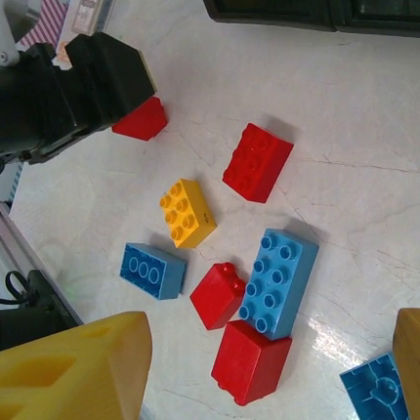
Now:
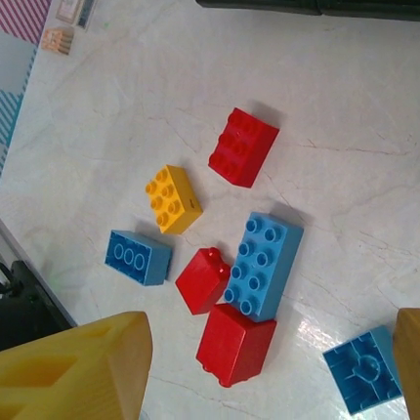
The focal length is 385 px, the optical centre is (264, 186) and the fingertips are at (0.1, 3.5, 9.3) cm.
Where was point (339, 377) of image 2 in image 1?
[356, 399]
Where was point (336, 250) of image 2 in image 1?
[352, 268]
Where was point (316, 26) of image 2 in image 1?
[331, 41]
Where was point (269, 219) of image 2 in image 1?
[283, 236]
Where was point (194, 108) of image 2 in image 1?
[208, 122]
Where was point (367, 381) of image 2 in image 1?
[385, 404]
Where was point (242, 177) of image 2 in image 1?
[256, 192]
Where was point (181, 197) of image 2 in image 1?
[195, 212]
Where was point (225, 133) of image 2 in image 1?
[239, 148]
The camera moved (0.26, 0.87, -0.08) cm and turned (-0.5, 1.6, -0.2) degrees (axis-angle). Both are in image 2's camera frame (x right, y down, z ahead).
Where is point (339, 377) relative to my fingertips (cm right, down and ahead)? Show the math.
Same point in image 1: (356, 399)
Lens distortion: small
Corrected for the turn = (356, 399) rotated by (0.5, -1.6, 0.2) degrees = (344, 394)
Shift in y = 394 - 377 = 17 px
Pixels from centre = 394 - 186 = 208 px
Depth = (focal length * move down - pixels from centre * move ahead) / shift = (385 * 0.87 - 208 * (-0.08)) / 17 = (334.95 - (-16.64)) / 17 = 351.59 / 17 = 20.7 cm
Right of the camera = (x - centre x) * depth / focal length = (339 - 264) * 20.7 / 385 = 4.0 cm
Down from the camera = (y - centre y) * depth / focal length = (377 - 186) * 20.7 / 385 = 10.3 cm
Offset = (right, down, depth) - fingertips = (4.0, 10.3, 20.7) - (0.1, 3.5, 9.3) = (3.9, 6.8, 11.4) cm
Is that point where the fingertips would close? no
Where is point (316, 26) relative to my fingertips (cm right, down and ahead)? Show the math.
Same point in image 1: (331, 41)
Lens distortion: small
Corrected for the turn = (331, 41) rotated by (0.5, -1.6, 0.2) degrees = (321, 38)
Shift in y = 38 - 26 = 12 px
Pixels from centre = 38 - 186 = -148 px
Depth = (focal length * move down - pixels from centre * move ahead) / shift = (385 * 0.87 - (-148) * (-0.08)) / 12 = (334.95 - 11.84) / 12 = 323.11 / 12 = 26.9 cm
Right of the camera = (x - centre x) * depth / focal length = (316 - 264) * 26.9 / 385 = 3.6 cm
Down from the camera = (y - centre y) * depth / focal length = (26 - 186) * 26.9 / 385 = -11.2 cm
Offset = (right, down, depth) - fingertips = (3.6, -11.2, 26.9) - (0.1, 3.5, 9.3) = (3.5, -14.7, 17.6) cm
Is that point where the fingertips would close? no
